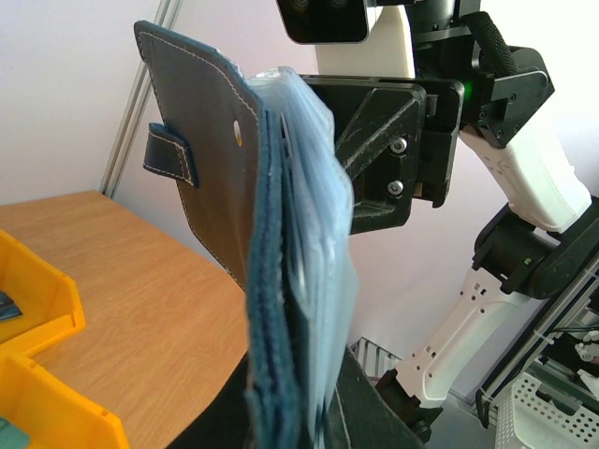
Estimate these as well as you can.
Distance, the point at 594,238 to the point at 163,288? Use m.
0.649 m
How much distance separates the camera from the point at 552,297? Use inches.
28.3 in
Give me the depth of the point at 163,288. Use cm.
68.5 cm
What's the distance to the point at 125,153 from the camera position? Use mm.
886 mm
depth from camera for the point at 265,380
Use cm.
6.0 cm
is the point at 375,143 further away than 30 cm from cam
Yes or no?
No
